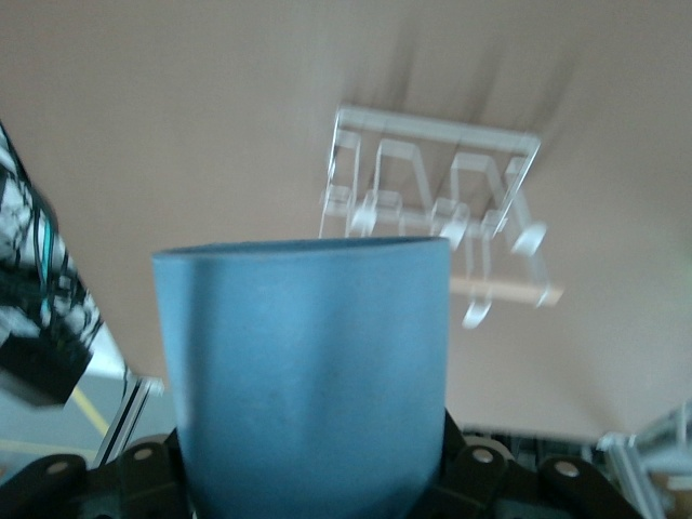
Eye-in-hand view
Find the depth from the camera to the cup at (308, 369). 3.5 in from the camera.
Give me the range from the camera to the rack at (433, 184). Roughly 20.5 in.
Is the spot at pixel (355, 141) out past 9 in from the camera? Yes.
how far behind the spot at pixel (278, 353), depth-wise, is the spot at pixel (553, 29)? Close to 11.9 in.
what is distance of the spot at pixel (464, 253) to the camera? It's roughly 23.7 in from the lens.
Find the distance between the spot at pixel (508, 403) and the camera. Roughly 36.0 in.
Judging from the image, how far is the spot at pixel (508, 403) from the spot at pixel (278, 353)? About 37.4 in apart.
